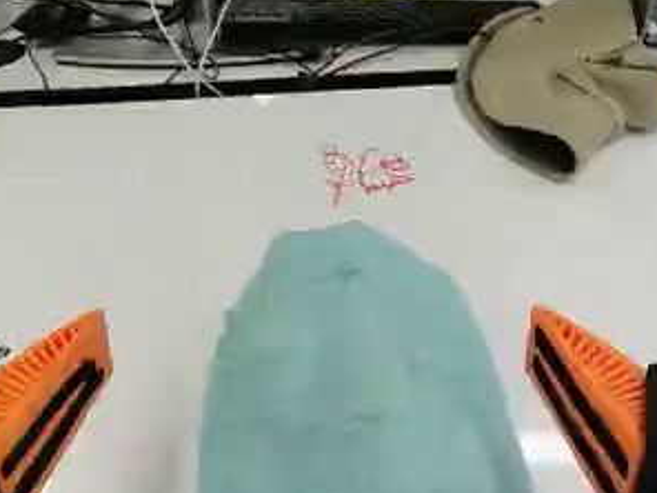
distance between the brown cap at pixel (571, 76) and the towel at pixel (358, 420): 17.3 inches
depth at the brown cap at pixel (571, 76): 20.3 inches
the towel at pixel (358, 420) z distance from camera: 8.8 inches
